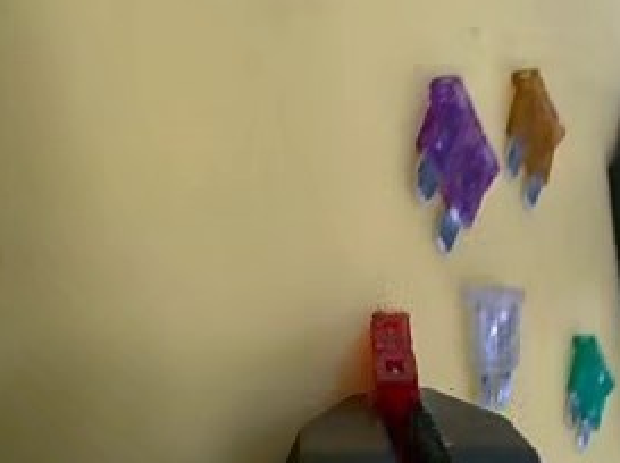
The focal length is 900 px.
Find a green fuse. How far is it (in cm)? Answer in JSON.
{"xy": [589, 386], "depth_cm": 18.4}
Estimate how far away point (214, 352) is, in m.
0.085
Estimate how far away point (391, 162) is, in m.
0.118
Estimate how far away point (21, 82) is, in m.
0.068
